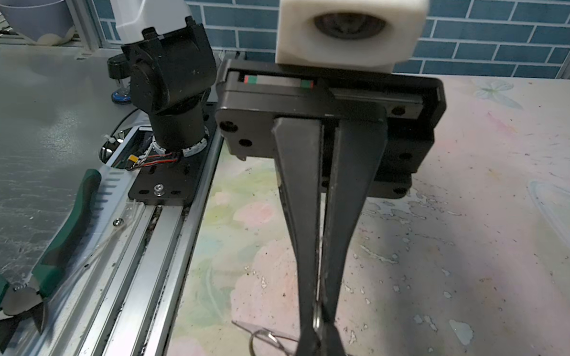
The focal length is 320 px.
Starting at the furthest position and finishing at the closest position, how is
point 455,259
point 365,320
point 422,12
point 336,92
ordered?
point 455,259 > point 365,320 > point 336,92 > point 422,12

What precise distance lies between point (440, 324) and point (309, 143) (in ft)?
0.815

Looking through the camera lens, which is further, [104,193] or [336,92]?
[104,193]

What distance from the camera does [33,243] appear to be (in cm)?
34.9

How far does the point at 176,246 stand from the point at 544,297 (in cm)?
37.1

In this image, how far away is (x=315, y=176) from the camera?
0.374 ft

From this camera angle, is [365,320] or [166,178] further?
[166,178]

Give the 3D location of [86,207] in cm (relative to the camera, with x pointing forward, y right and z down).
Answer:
(36.3, -20.6, 2.8)

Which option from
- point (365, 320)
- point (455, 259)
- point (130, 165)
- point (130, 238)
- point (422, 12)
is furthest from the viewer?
point (130, 165)

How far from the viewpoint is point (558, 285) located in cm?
30.7

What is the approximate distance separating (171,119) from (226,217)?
12.4cm

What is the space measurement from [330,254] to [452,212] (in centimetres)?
32.8

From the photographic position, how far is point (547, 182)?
1.342ft

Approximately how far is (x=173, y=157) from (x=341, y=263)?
0.351 m

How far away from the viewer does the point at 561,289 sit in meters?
0.303

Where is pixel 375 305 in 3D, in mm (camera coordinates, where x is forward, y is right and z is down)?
(297, 84, 109)

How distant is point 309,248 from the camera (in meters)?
0.110

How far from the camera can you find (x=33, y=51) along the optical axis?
65.4 cm

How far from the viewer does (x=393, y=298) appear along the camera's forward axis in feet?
0.990

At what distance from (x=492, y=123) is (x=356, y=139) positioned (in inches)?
19.97

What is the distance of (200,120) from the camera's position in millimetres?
412

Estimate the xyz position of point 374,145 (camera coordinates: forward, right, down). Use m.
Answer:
(0.119, 0.034, -0.011)

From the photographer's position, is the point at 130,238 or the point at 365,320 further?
the point at 130,238
